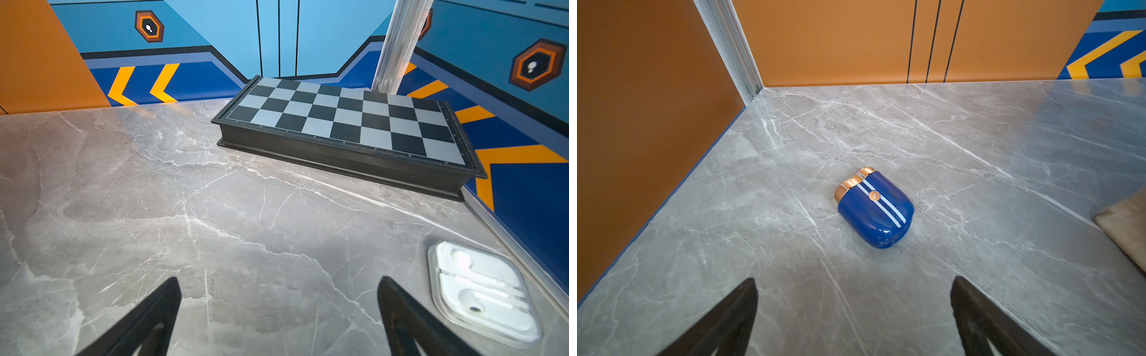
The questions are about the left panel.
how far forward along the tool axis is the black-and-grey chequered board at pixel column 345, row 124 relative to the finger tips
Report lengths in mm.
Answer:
206 millimeters from the fingertips.
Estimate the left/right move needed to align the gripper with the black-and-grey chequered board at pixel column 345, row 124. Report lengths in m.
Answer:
Close to 0.088 meters to the right.
